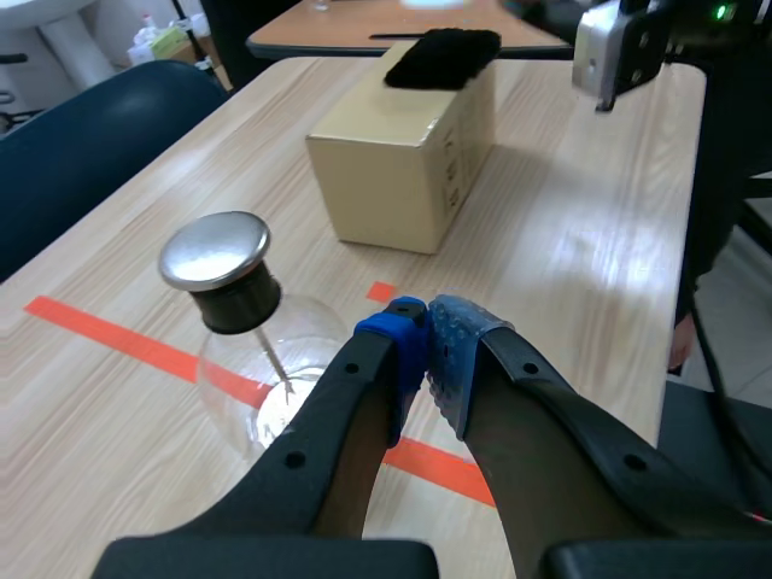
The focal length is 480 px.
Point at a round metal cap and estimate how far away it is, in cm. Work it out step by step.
Position in the image: (215, 250)
Edge pixels: (162, 277), (266, 225)
Apparent size = sqrt((266 - 162)^2 + (277 - 225)^2) = 116 px
Actual size ≈ 4.9 cm
Depth = focal length * actual size / apparent size = 480 * 4.9 / 116 = 20.3 cm
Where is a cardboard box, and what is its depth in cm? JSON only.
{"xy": [398, 153], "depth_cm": 33.6}
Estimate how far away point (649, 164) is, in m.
0.427
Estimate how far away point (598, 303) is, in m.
0.338
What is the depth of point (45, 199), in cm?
54.0
